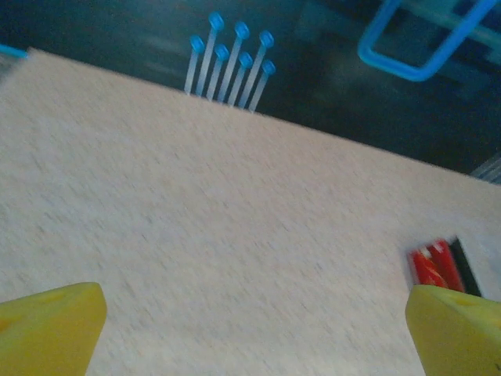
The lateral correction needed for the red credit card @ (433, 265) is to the right.
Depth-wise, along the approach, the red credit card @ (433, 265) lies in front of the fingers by 247 mm.
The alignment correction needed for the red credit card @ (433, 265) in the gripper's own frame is 237 mm right and 201 mm down.
